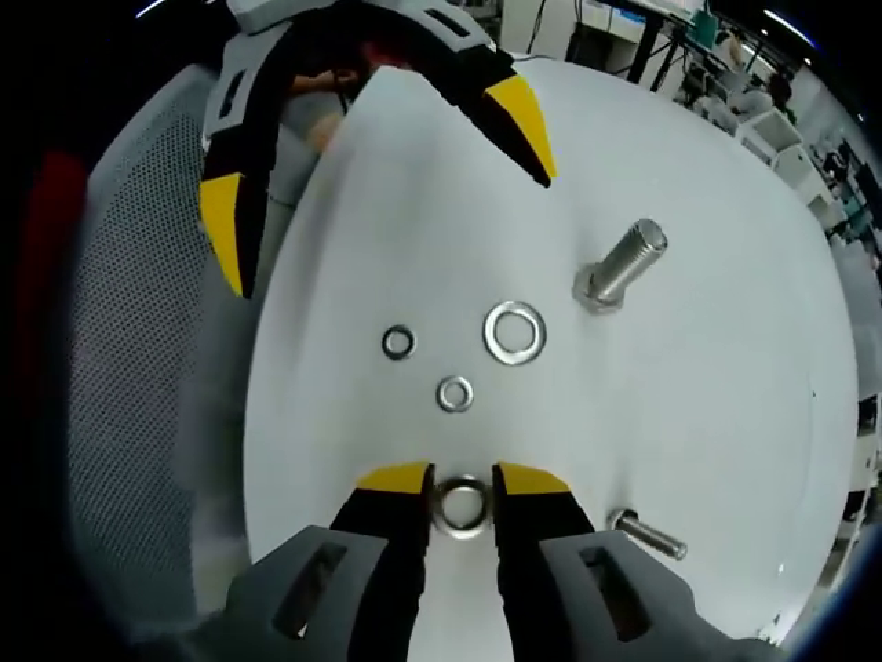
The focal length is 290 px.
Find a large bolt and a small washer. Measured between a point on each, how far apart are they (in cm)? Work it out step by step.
Large bolt: at (598, 288), depth ≈ 14.4 cm
Small washer: at (400, 330), depth ≈ 15.7 cm
Gap across the image ≈ 11.0 cm
Depth gap = 15.7 - 14.4 = 1.3 cm
Total distance = √(gap across the image² + depth gap²) = √(11.0² + 1.3²) = 11.1 cm
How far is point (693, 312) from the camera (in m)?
0.158
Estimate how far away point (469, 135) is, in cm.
20.0
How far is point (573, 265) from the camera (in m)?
0.167
